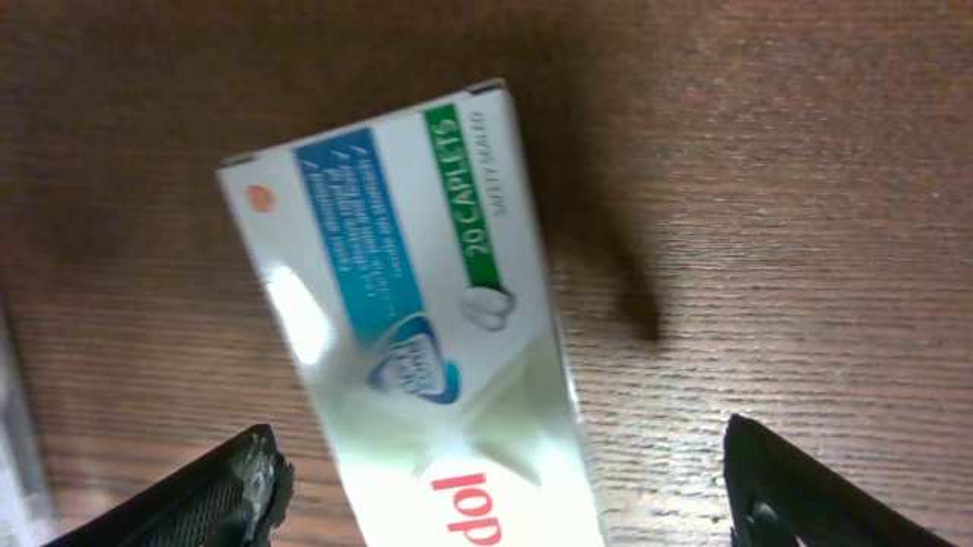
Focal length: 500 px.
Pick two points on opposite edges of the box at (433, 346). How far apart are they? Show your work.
Physical size ≈ 5.0 cm
Endpoints: (304, 385), (553, 310)
Size in pixels = √((553 - 304)² + (385 - 310)²) = 260 px
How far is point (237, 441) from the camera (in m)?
0.082
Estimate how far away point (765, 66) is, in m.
0.099
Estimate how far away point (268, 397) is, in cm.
12.5
